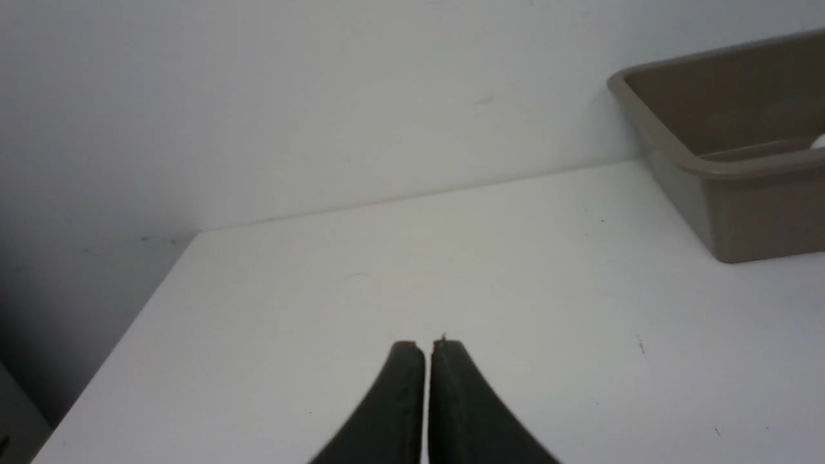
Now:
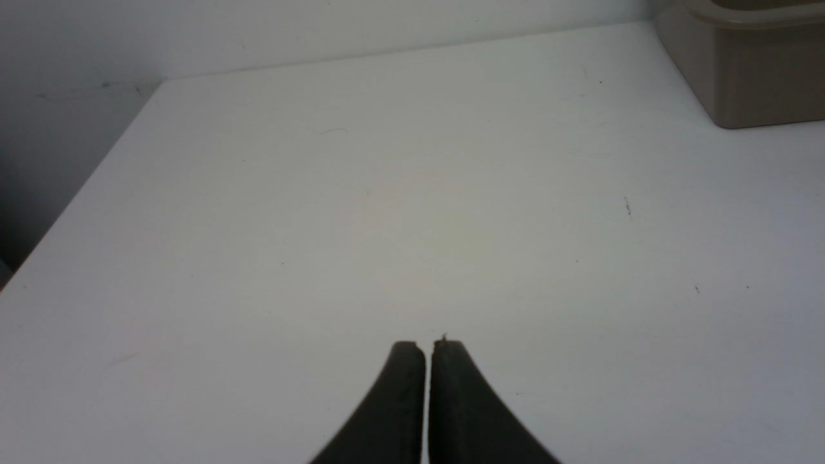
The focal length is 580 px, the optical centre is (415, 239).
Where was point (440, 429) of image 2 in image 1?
on the gripper
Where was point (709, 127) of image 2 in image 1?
[710, 261]
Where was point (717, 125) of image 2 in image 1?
[717, 259]
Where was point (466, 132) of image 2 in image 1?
[480, 273]
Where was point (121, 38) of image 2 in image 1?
[161, 197]
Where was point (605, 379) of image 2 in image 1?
out of view
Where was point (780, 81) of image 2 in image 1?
[770, 220]
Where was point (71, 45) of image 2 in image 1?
[116, 205]
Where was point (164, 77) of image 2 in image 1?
[198, 229]
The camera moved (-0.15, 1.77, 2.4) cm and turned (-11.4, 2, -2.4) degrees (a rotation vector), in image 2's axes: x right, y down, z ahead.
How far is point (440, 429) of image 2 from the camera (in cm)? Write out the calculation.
Same point in image 1: it moves with the camera, so can't triangulate
Depth by eye ≈ 9.7 cm
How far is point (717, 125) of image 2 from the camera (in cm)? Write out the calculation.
Same point in image 1: (717, 259)
Lens distortion: small
With the camera's turn undone = (717, 259) rotated by (11.4, -2, 2.4) degrees = (696, 156)
Disparity in y = 156 - 125 = 31 px
Pixels from centre = 156 - 239 = -83 px
Depth = (focal length · move down - pixels from centre · move ahead) / disparity = (580 · 1.77 - (-83) · 2.4) / 31 = (1026.6 - (-199.2)) / 31 = 1225.8 / 31 = 39.5 cm
